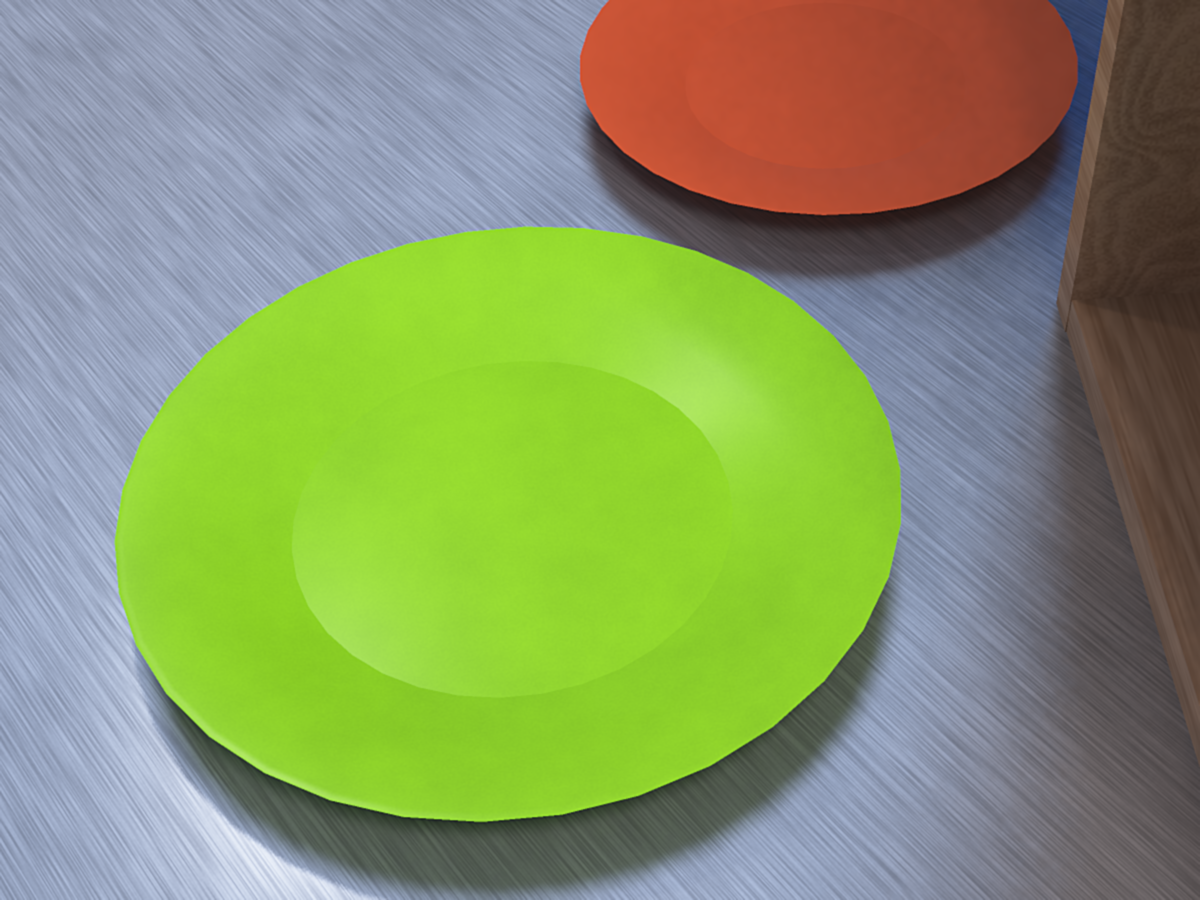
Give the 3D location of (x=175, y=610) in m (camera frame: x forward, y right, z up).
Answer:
(0.569, -0.134, -0.051)

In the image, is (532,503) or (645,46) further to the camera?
(645,46)

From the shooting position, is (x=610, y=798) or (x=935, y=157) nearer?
(x=610, y=798)

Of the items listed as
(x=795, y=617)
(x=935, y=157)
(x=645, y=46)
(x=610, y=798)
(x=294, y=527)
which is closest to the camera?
(x=610, y=798)

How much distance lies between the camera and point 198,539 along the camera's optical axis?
594 millimetres

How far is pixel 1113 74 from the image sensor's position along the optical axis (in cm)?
57.4

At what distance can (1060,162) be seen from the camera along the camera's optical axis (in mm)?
721

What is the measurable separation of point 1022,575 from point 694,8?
33.0 cm

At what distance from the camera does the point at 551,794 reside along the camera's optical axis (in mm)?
512

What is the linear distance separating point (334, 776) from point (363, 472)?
0.134 metres

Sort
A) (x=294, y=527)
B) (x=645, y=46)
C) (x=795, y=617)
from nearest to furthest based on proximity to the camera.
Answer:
(x=795, y=617)
(x=294, y=527)
(x=645, y=46)

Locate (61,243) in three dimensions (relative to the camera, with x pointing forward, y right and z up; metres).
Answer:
(0.723, -0.216, 0.083)

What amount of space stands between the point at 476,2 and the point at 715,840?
44.6 centimetres

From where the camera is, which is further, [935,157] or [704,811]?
[935,157]

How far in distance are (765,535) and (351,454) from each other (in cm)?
14.9

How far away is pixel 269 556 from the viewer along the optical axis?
0.597 metres

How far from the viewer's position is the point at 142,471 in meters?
0.606

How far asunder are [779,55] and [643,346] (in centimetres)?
19.1

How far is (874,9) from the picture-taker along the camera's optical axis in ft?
2.606

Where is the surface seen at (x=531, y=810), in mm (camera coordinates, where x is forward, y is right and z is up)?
(507, -19, -101)

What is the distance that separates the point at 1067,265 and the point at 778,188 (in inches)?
4.63

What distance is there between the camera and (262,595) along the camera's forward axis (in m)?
0.583

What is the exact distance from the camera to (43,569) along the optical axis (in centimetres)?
60.7
